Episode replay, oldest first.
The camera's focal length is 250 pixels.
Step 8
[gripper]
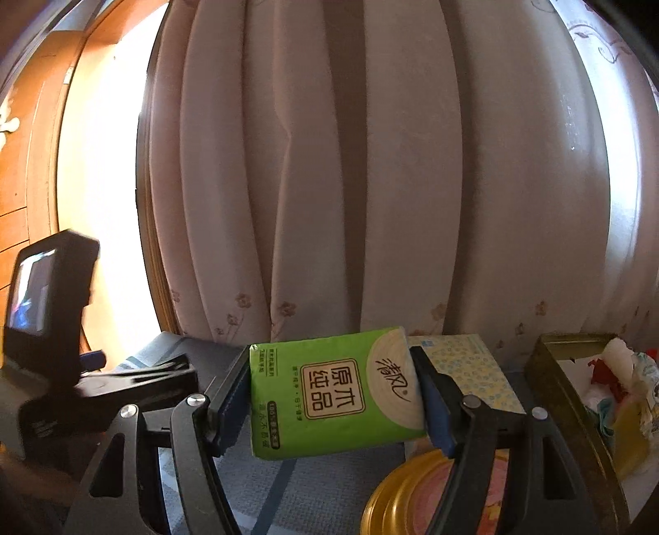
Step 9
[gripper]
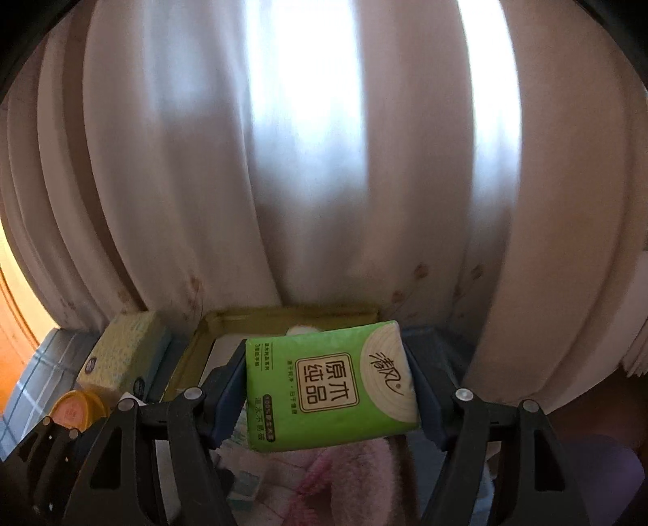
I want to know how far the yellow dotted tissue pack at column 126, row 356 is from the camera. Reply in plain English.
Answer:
In this image, the depth of the yellow dotted tissue pack at column 126, row 356 is roughly 20.1 cm.
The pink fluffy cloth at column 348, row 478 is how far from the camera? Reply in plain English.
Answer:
The range from the camera to the pink fluffy cloth at column 348, row 478 is 10.7 cm.
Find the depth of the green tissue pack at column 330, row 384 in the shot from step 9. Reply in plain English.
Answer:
The green tissue pack at column 330, row 384 in the shot from step 9 is at a depth of 8.8 cm.
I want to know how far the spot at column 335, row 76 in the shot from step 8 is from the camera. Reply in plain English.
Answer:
From the lens, the spot at column 335, row 76 in the shot from step 8 is about 17.4 cm away.
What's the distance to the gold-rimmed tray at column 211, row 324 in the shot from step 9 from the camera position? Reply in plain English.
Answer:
From where the picture was taken, the gold-rimmed tray at column 211, row 324 in the shot from step 9 is about 26.4 cm away.
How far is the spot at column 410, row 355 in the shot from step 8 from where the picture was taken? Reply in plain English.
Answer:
In camera coordinates, the spot at column 410, row 355 in the shot from step 8 has a depth of 10.1 cm.
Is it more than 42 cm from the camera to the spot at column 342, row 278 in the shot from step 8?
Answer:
no
